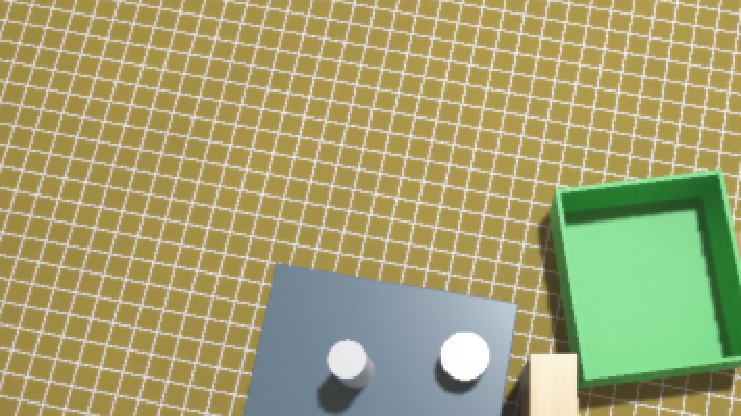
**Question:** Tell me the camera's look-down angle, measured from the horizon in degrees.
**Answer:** 73°

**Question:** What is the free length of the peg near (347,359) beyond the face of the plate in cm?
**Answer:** 3.7 cm

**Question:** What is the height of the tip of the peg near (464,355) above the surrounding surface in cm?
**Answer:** 1.6 cm

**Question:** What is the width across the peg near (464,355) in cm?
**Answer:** 2.0 cm

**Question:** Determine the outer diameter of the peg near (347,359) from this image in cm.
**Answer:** 1.6 cm

